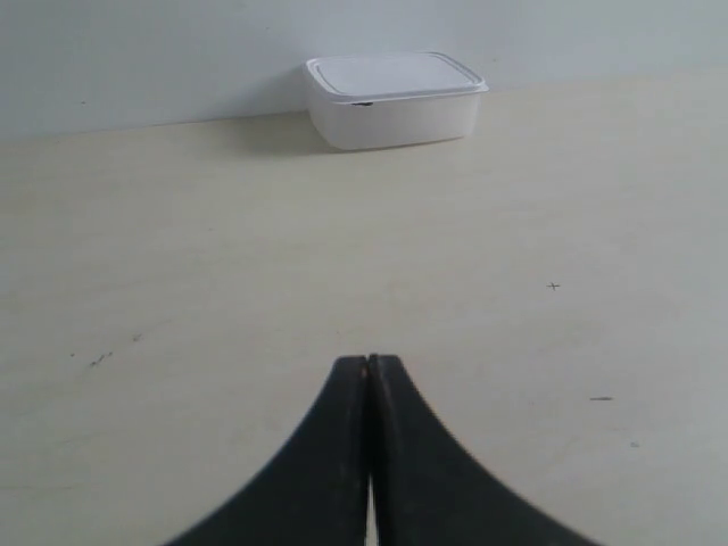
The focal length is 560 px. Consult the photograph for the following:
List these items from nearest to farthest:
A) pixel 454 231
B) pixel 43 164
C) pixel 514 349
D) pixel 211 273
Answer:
pixel 514 349
pixel 211 273
pixel 454 231
pixel 43 164

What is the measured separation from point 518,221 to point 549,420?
0.215 metres

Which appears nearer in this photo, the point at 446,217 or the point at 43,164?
the point at 446,217

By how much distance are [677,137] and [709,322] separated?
1.131 ft

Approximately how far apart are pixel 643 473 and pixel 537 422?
0.186 feet

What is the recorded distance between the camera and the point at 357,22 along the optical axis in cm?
64.8

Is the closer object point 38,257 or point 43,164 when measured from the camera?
point 38,257

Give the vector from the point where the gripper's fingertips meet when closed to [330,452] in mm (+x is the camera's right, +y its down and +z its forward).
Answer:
(-6, -3, -40)

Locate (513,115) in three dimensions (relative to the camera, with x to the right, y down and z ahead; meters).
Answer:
(0.189, -0.165, 0.701)

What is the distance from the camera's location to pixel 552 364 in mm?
358

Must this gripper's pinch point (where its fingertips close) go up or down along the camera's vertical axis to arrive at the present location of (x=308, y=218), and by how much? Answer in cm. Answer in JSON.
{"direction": "up", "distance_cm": 5.7}

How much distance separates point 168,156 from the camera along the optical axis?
57.2cm

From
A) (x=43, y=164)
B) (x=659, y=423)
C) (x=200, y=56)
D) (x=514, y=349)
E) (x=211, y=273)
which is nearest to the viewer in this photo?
(x=659, y=423)

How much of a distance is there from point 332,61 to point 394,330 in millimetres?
385

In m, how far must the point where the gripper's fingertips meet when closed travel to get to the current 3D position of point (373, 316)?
0.268

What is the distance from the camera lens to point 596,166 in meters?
0.592

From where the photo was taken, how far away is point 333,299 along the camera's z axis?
15.73 inches

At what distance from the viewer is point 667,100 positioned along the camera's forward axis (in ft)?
2.496

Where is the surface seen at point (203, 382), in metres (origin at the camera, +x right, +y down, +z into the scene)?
(-0.094, 0.080, 0.333)

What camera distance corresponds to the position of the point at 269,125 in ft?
2.120

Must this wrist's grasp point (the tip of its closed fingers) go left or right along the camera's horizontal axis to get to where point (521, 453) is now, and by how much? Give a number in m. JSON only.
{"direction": "right", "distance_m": 0.084}

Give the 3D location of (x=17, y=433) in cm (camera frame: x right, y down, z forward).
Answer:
(-18.3, 9.9, 30.1)

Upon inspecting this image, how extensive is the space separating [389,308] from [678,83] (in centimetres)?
67.4

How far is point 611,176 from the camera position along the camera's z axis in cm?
57.4

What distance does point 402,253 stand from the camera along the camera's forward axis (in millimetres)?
450

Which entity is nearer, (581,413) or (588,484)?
(588,484)

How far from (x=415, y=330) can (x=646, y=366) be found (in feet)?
0.483
